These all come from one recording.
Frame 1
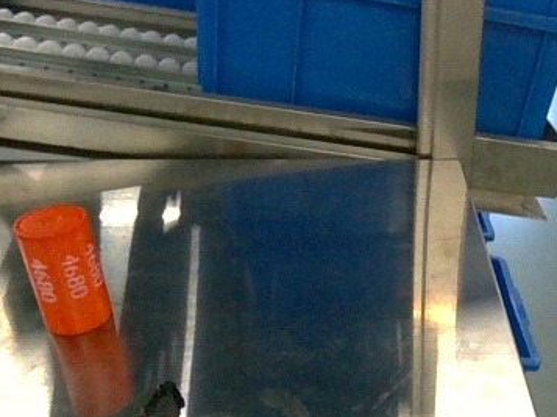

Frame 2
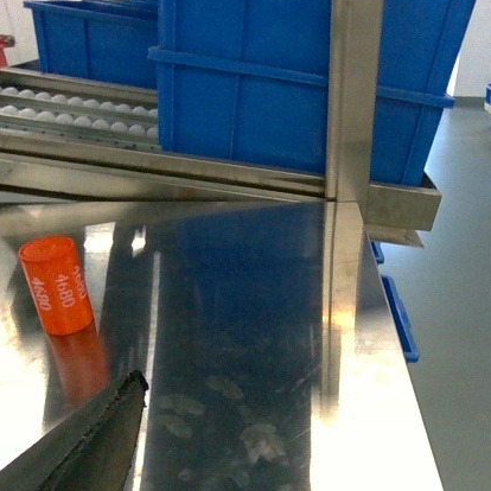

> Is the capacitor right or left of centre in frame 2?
Left.
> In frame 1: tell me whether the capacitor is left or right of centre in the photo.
Left.
